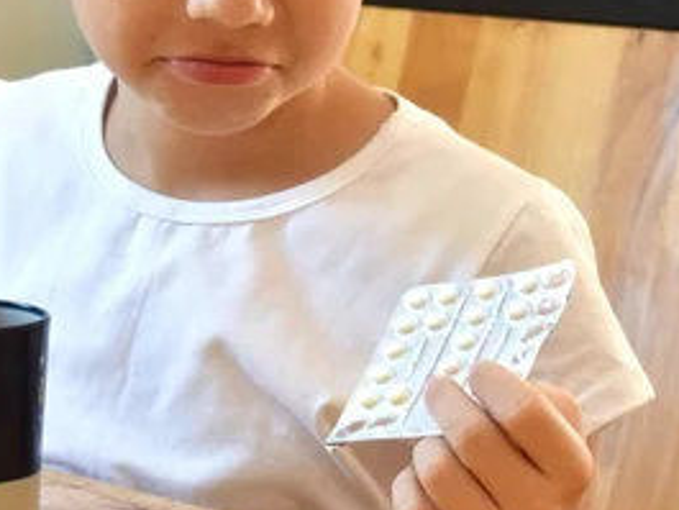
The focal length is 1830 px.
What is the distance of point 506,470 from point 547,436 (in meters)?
0.02

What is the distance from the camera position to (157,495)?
952 mm

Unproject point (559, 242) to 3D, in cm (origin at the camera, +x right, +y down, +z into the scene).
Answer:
(12, -1, 105)

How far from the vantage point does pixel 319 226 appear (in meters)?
1.07

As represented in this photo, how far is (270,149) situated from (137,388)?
17cm

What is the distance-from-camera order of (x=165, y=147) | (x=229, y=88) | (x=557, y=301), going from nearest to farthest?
(x=557, y=301), (x=229, y=88), (x=165, y=147)

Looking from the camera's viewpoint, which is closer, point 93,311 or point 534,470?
point 534,470

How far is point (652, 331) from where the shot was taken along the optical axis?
4.51 feet

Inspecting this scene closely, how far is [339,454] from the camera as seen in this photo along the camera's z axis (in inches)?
40.5

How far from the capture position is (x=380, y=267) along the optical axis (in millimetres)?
1053

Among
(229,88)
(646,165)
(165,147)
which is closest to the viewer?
(229,88)

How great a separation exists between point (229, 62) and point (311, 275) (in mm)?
165

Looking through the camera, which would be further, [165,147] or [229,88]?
[165,147]

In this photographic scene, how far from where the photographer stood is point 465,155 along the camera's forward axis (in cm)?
108

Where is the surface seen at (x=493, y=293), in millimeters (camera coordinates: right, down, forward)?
(66, 16, 797)

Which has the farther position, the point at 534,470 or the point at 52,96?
the point at 52,96

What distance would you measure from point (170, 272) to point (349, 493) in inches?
6.5

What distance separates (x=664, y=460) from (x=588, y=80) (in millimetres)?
293

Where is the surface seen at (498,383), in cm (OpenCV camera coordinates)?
(7, 5, 78)

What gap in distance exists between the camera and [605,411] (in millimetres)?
958

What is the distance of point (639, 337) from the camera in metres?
1.38

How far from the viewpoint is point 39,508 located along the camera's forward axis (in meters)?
0.86

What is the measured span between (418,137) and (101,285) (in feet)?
0.69
